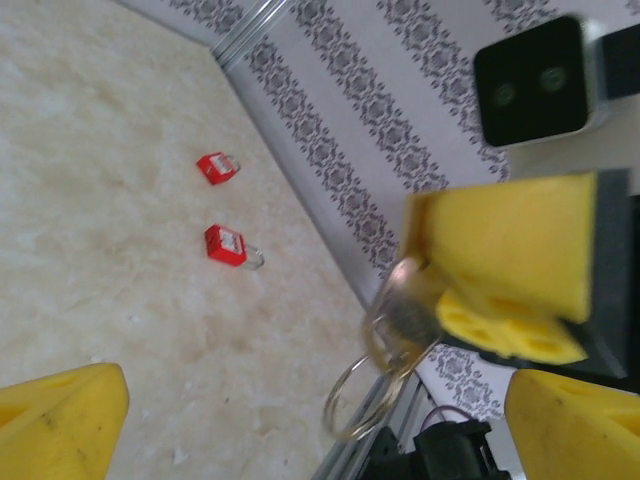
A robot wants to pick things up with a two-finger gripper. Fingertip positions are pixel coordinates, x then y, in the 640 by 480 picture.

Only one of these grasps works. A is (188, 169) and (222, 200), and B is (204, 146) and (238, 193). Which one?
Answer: B

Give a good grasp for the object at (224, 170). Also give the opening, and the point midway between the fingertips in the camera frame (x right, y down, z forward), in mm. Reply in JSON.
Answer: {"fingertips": [[202, 154], [232, 185]], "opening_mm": 59, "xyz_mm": [-136, -104, 563]}

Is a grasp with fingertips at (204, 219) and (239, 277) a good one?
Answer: Yes

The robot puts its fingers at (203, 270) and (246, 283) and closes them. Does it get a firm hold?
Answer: No

